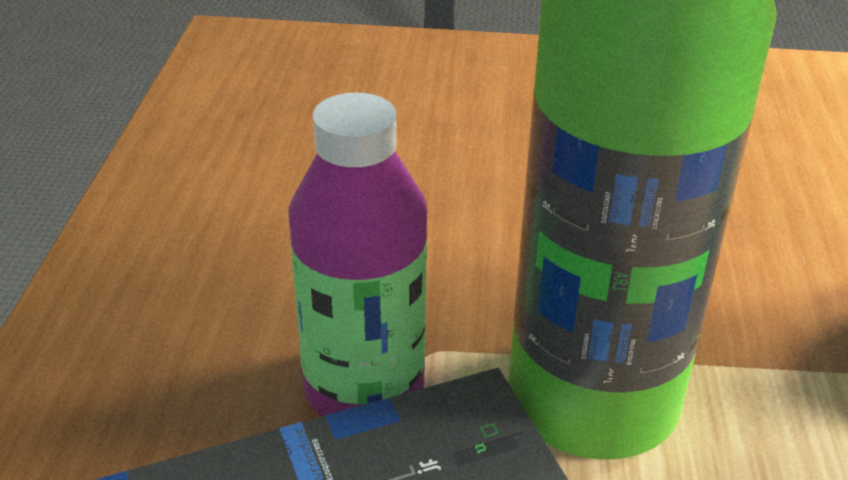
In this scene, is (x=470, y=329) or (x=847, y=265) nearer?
(x=470, y=329)

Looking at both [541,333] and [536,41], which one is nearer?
[541,333]

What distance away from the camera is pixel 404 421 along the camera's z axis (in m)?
0.412

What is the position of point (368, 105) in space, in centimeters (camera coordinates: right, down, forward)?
(-2.0, -4.9, 37.9)

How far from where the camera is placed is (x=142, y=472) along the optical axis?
0.391 m

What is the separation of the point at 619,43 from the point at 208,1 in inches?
87.40

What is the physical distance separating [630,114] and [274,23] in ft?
1.491

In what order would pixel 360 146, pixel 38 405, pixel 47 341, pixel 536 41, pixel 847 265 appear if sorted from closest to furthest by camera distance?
pixel 360 146, pixel 38 405, pixel 47 341, pixel 847 265, pixel 536 41

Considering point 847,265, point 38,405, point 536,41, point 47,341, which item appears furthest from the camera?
point 536,41

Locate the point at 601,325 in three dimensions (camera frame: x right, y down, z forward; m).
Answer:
(0.065, 0.032, 0.383)

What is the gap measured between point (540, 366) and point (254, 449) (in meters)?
0.116

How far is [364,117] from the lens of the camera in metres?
0.372

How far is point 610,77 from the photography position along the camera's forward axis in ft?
1.058

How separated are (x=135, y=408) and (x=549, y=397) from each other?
17.8 centimetres

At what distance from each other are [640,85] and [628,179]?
35 millimetres

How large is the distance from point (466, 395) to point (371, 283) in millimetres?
69

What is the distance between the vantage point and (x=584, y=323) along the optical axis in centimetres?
38.5

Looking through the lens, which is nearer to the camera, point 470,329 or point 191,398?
point 191,398

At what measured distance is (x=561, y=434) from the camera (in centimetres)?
42.5

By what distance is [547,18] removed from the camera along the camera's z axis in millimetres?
337

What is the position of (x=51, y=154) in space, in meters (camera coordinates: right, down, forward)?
(-0.683, -0.157, 1.902)

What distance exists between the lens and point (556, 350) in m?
0.401

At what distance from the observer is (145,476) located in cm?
38.9
